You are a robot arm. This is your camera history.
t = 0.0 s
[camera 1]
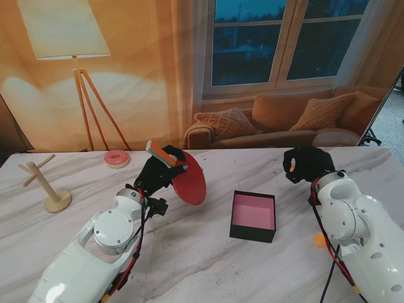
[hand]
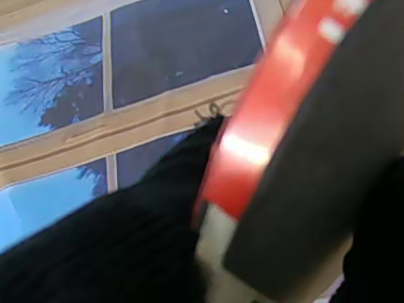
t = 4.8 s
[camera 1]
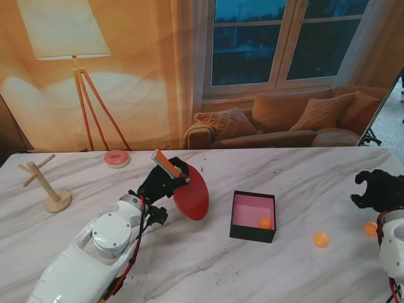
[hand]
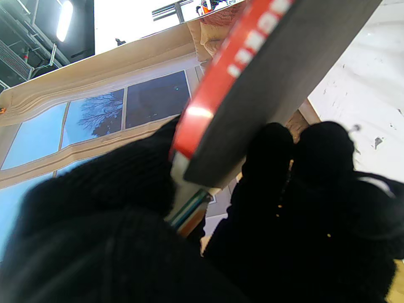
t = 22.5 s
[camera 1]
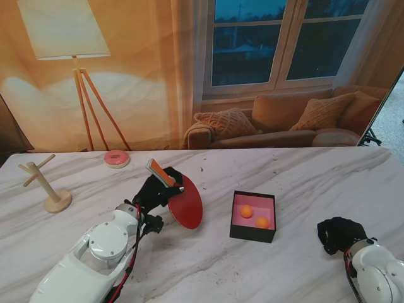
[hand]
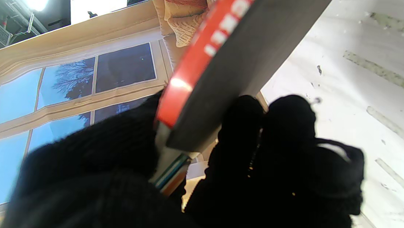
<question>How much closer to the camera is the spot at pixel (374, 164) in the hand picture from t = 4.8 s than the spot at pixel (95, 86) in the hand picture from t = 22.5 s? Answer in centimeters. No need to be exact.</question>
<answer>36 cm</answer>
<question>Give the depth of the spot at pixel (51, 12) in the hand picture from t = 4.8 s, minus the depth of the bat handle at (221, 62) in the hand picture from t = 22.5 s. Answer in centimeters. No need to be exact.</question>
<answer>325 cm</answer>
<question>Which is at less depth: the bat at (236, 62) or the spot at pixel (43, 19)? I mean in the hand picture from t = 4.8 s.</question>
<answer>The bat at (236, 62)</answer>
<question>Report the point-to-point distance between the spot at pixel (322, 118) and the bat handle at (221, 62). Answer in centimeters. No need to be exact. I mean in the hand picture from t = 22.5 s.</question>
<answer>27 cm</answer>
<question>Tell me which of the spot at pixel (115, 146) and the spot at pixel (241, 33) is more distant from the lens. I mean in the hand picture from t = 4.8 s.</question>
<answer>The spot at pixel (115, 146)</answer>
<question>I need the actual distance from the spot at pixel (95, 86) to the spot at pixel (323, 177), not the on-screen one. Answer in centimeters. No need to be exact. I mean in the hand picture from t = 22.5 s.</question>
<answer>75 cm</answer>
